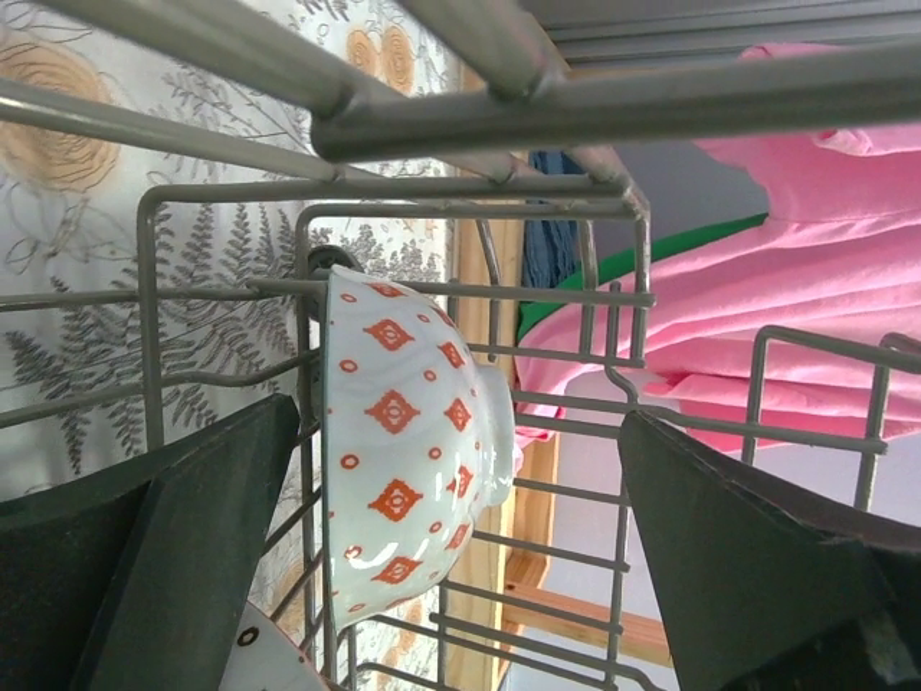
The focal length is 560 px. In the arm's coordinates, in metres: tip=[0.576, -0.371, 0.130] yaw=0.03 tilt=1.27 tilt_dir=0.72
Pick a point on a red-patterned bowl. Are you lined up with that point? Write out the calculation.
Red-patterned bowl: pixel (420, 418)
Spot straight below the gripper: (451, 424)
Gap right in the image ≈ -0.008 m
Gap up in the image ≈ 0.003 m
Image right, in the arm's axes = (cos(yaw), sin(yaw)) = (cos(0.03), sin(0.03)) = (1.000, 0.030)
Image up, in the arm's axes = (-sin(yaw), cos(yaw)) = (-0.030, 1.000)
Move = gap right * image right + gap up * image up = -0.008 * (1.000, 0.030) + 0.003 * (-0.030, 1.000) = (-0.008, 0.003) m
New position = tip + move = (0.576, -0.371) + (-0.008, 0.003) = (0.568, -0.368) m
Length of the move = sqrt((-0.008)^2 + 0.003^2) = 0.009 m
Lined up (within 0.02 m)? 0.009 < 0.02, so yes
